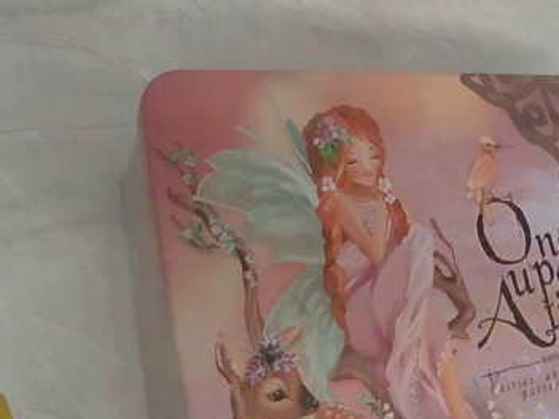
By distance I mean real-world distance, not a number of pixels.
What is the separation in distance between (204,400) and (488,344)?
0.347ft

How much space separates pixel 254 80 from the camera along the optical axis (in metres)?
0.223

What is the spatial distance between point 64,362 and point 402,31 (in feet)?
0.838

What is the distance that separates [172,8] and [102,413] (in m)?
0.195

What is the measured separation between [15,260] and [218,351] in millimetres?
117

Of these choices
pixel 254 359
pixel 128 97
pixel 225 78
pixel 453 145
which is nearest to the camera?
pixel 254 359

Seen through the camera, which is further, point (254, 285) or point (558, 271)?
point (558, 271)

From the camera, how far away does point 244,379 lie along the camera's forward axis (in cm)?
19.1

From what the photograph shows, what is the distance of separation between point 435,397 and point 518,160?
10.6cm

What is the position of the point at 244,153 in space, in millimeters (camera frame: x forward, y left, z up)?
(213, 12, 19)

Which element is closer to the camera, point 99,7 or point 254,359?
point 254,359

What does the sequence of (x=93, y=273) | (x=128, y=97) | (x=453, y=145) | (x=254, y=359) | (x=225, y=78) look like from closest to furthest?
1. (x=254, y=359)
2. (x=225, y=78)
3. (x=453, y=145)
4. (x=93, y=273)
5. (x=128, y=97)

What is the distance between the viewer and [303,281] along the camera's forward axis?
0.680 feet

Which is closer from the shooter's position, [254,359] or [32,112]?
[254,359]

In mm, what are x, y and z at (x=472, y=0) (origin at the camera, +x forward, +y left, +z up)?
(394, -125, 136)

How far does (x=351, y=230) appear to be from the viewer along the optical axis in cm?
21.9

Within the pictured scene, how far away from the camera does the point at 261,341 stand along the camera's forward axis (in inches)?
7.74

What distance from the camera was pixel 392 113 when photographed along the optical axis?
239 millimetres

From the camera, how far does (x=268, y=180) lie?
0.700ft

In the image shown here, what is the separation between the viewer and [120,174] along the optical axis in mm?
286

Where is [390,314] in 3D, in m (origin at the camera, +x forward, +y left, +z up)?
(0.215, -0.039, -0.036)

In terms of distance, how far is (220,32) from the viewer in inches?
12.80

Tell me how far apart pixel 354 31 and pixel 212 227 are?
198 mm
